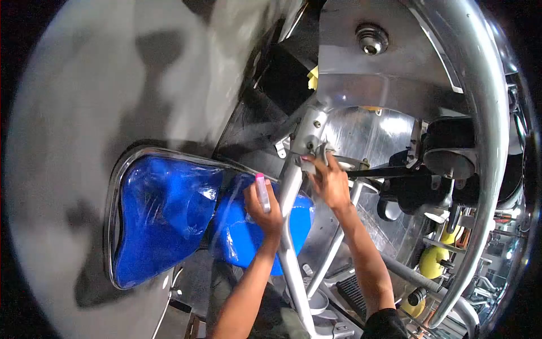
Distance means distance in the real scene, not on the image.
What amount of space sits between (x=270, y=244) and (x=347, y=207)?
0.188 metres

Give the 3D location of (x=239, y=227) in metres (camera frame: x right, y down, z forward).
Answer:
(-0.117, 0.204, 0.624)

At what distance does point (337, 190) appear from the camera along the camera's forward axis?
1.193 feet

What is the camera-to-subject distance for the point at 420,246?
149.0 cm

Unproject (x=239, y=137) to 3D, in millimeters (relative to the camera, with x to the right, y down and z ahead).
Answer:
(-189, -222, 1032)

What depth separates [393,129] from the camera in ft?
4.194

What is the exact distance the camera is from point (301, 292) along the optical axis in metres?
0.453

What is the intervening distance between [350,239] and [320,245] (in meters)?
0.932

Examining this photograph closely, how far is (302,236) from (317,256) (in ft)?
2.104

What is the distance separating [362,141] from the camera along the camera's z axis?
4.043ft

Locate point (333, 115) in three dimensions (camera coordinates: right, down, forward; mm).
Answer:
(457, -424, 1154)

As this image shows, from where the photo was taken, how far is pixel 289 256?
0.440m

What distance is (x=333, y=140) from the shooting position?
118.0 centimetres

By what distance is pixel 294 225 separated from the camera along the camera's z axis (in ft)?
2.134

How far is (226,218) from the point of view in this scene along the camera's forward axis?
0.624m
